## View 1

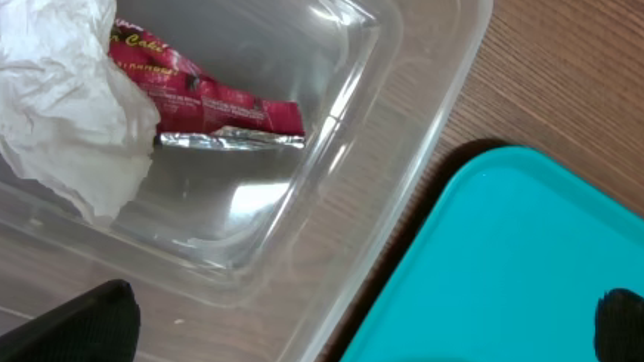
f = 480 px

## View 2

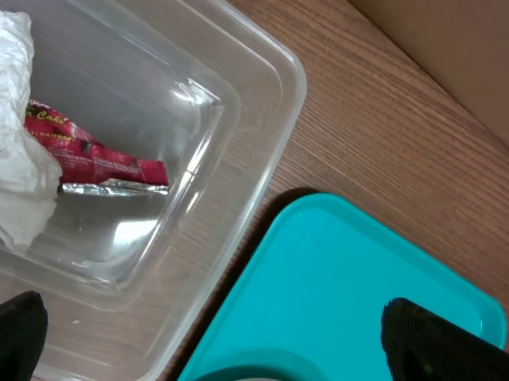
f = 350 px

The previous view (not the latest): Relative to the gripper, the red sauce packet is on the left.
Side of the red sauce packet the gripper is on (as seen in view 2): right
